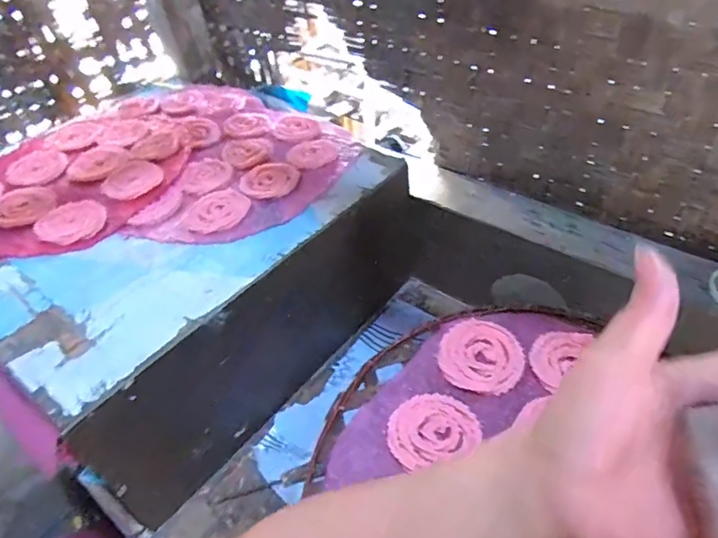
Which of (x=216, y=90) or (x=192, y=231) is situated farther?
(x=216, y=90)

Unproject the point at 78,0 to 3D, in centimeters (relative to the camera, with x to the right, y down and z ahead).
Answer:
(-58.5, -56.2, 106.5)

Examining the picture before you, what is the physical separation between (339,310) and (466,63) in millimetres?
453

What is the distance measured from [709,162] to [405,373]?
1.645 feet

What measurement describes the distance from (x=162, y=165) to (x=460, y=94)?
19.67 inches

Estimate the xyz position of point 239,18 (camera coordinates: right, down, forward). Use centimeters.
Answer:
(-28.0, -59.1, 117.3)

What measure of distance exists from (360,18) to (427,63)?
16.7cm

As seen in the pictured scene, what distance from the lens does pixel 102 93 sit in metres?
1.17

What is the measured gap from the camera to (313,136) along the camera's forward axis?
2.717 feet

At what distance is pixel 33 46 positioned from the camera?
3.501 ft

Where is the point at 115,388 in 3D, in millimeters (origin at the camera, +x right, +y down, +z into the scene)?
(-231, 113, 505)

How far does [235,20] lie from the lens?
1.18 metres

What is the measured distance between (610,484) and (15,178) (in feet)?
2.95

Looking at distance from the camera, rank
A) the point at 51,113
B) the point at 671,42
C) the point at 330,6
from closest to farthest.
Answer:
the point at 671,42 < the point at 330,6 < the point at 51,113

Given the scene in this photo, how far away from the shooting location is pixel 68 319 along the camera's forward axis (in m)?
0.58

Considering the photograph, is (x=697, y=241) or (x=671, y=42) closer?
(x=671, y=42)

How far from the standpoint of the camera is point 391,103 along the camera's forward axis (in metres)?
1.11

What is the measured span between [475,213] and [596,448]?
27.25 inches

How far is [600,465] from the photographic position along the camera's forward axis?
0.20 m

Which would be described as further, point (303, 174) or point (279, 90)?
point (279, 90)

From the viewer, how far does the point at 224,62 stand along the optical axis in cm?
126.1

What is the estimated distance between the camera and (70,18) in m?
1.07

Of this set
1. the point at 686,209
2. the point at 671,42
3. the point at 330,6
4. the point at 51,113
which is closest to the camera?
the point at 671,42
